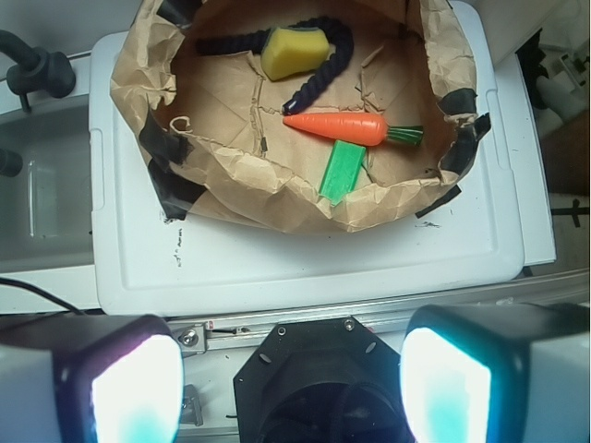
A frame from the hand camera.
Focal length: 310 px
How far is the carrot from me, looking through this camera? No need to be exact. I'd estimate 288 millimetres.
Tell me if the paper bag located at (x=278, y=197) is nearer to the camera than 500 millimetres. Yep.
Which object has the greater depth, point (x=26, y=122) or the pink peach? This photo doesn't show any pink peach.
